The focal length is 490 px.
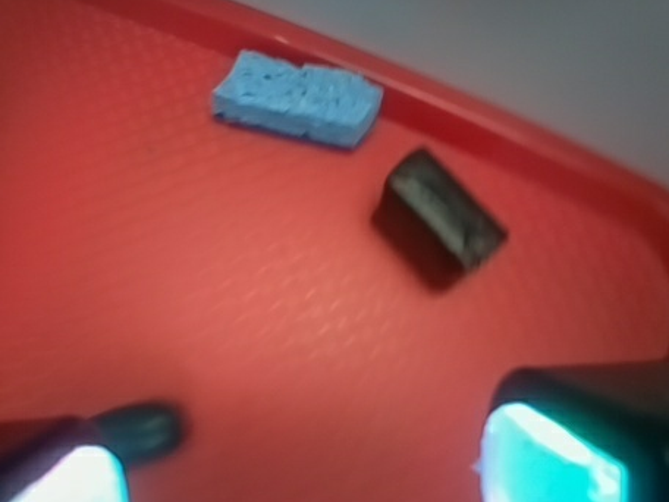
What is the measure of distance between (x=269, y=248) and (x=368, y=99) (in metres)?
0.075

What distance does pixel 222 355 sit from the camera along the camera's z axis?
19.3cm

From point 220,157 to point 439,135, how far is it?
0.098 m

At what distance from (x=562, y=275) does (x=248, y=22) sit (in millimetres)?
179

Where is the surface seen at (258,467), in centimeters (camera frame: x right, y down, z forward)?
(-2.9, 8.5, 18.4)

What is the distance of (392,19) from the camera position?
0.202 m

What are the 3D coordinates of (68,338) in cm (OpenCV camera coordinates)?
(-10.8, 3.5, 18.8)

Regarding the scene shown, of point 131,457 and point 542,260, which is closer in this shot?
point 131,457

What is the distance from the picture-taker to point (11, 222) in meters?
0.196

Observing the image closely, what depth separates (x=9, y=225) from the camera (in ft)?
0.644

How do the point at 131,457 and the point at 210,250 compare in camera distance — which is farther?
the point at 210,250

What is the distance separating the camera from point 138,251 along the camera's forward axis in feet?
0.653

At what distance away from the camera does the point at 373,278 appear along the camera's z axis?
0.678ft

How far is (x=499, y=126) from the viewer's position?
0.690 ft

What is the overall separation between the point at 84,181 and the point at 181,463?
126mm

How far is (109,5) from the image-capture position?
0.736 ft

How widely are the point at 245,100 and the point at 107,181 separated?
2.74 inches

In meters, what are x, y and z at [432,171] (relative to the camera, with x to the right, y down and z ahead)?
(0.035, -0.029, 0.176)

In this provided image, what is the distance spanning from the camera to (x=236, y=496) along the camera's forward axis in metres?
0.181

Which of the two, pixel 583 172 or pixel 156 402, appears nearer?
pixel 156 402

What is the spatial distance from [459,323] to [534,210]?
62 millimetres
